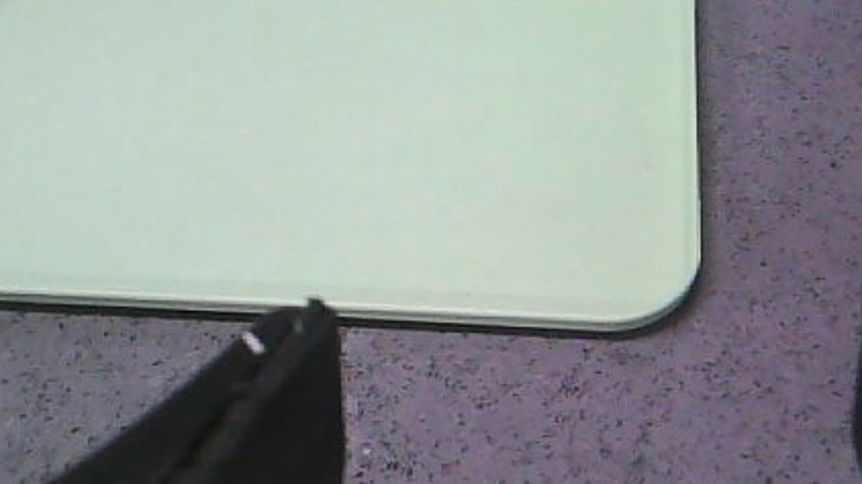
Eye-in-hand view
<question>How far across, left or right, is the tray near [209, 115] from the jaws? Tell me briefly.</question>
<answer>Maybe 16.9cm to the left.</answer>
<question>What's the remaining forward stroke to the tray? Answer in a sentence.</question>
<answer>That'd be 32.4cm.</answer>
